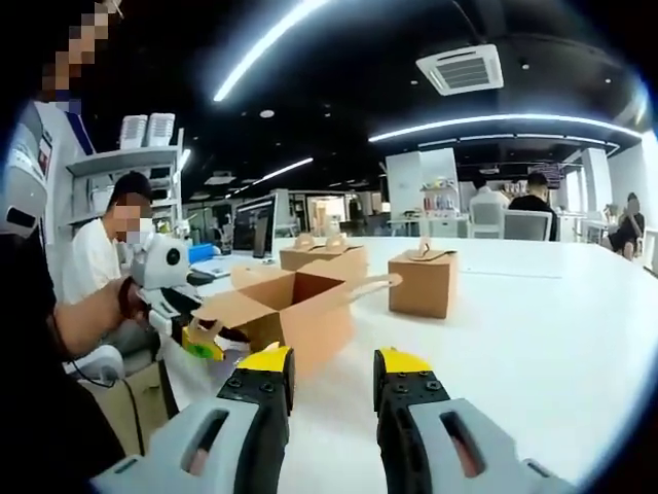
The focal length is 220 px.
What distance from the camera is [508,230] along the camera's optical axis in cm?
118.3

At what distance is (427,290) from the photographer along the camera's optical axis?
28.7cm

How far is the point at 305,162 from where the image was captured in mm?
5130

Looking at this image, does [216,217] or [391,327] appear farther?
[216,217]

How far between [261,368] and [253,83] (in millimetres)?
3054

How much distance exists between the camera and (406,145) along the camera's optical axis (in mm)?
4519

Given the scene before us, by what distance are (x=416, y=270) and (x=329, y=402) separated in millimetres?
212

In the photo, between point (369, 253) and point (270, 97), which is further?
point (270, 97)

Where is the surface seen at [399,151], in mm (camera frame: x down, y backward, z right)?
(-2452, -4932, 1652)

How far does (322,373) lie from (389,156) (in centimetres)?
572.6

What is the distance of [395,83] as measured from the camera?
216.1cm

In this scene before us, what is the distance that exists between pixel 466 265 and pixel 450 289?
1.035 feet

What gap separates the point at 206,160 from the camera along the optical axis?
13.216 feet

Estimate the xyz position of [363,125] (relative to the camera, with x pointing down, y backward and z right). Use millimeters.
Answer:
(-2260, -3485, 536)

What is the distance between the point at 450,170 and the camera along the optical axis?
346.3 centimetres

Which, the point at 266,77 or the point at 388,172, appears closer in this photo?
the point at 266,77

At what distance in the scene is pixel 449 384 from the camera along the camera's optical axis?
6.01 inches

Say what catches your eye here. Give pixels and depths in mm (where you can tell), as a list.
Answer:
- handle [426, 245]: 331 mm
- seated person [103, 257]
- open paper box [283, 309]
